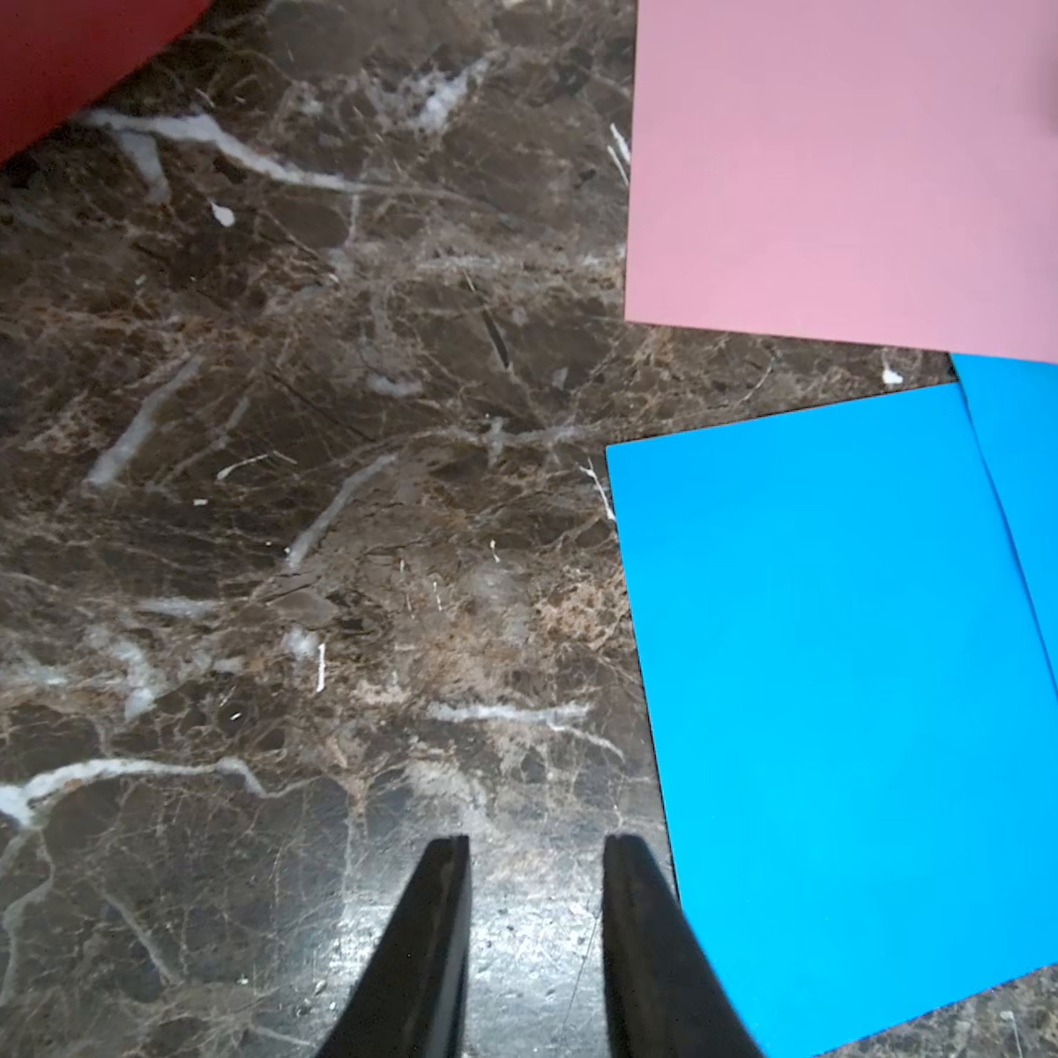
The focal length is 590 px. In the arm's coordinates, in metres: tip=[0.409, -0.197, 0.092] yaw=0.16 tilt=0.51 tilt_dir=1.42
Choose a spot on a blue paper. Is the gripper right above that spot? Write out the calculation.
Blue paper: at (897, 861)
Spot straight below the gripper: (489, 718)
Offset right in the image ≈ 0.135 m
Offset up in the image ≈ -0.051 m
Image right, in the arm's axes = (cos(yaw), sin(yaw)) = (cos(0.16), sin(0.16)) = (0.987, 0.159)
Image up, in the arm's axes = (-sin(yaw), cos(yaw)) = (-0.159, 0.987)
Move = offset right × image right + offset up × image up = 0.135 × (0.987, 0.159) + (-0.051) × (-0.159, 0.987) = (0.141, -0.029) m
Goal = tip + move = (0.409, -0.197) + (0.141, -0.029) = (0.550, -0.226) m
Length of the move = √(0.141² + (-0.029)²) = 0.144 m
Lined up (within 0.02 m)? 0.144 ≥ 0.02, so no
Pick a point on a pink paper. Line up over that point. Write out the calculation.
Pink paper: at (879, 152)
Spot straight below the gripper: (489, 718)
Offset right in the image ≈ 0.127 m
Offset up in the image ≈ 0.166 m
Image right, in the arm's axes = (cos(yaw), sin(yaw)) = (cos(0.16), sin(0.16)) = (0.987, 0.159)
Image up, in the arm's axes = (-sin(yaw), cos(yaw)) = (-0.159, 0.987)
Move = offset right × image right + offset up × image up = 0.127 × (0.987, 0.159) + 0.166 × (-0.159, 0.987) = (0.099, 0.184) m
Goal = tip + move = (0.409, -0.197) + (0.099, 0.184) = (0.508, -0.013) m
Length of the move = √(0.099² + 0.184²) = 0.209 m
Already lined up (within 0.02 m)? 0.209 ≥ 0.02, so no
